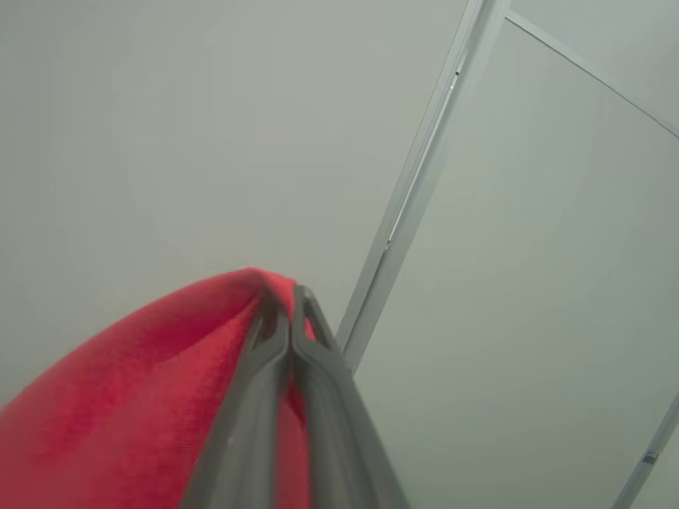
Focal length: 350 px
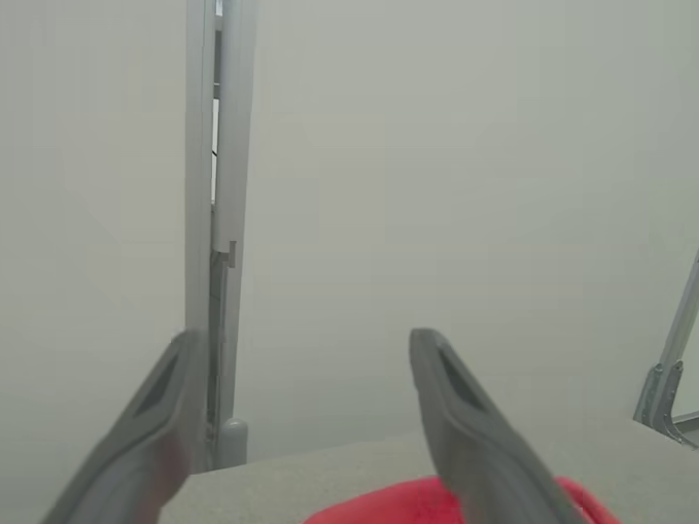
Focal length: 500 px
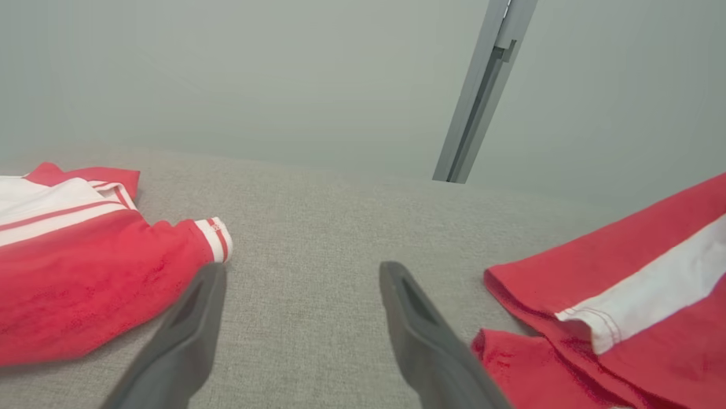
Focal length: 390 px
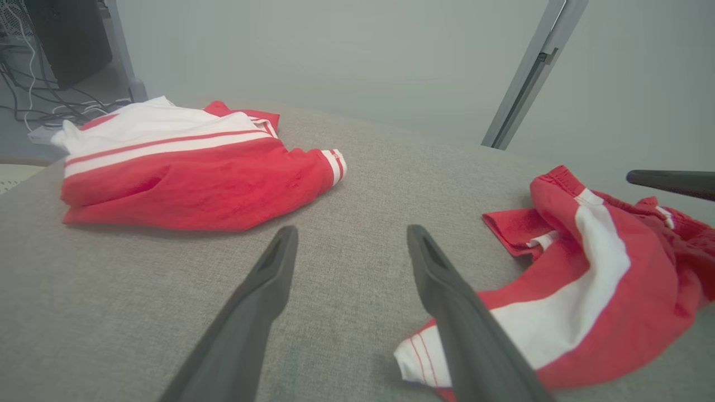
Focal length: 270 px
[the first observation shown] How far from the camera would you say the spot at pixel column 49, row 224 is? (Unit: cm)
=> ~48.1 centimeters
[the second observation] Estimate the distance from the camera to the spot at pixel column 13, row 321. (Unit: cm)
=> ~52.5 centimeters
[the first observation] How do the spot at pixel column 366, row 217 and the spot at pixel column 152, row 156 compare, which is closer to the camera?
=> The spot at pixel column 152, row 156
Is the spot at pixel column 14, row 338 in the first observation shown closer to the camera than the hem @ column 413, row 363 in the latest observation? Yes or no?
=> No
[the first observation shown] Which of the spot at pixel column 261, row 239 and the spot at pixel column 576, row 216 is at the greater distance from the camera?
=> The spot at pixel column 576, row 216
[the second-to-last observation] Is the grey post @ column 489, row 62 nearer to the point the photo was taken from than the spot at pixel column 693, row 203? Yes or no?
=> No
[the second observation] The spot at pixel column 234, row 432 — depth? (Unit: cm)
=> ~68.3 centimeters
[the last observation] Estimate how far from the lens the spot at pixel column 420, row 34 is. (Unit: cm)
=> ~58.0 centimeters
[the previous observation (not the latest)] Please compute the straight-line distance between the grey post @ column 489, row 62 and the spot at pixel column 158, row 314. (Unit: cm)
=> ~67.3 centimeters
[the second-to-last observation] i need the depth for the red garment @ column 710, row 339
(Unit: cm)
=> ~21.8 centimeters
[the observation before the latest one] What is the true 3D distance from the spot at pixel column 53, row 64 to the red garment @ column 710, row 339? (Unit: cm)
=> ~84.8 centimeters
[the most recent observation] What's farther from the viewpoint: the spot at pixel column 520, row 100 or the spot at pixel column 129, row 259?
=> The spot at pixel column 520, row 100
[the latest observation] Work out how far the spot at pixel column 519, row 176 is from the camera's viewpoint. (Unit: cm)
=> ~33.9 centimeters
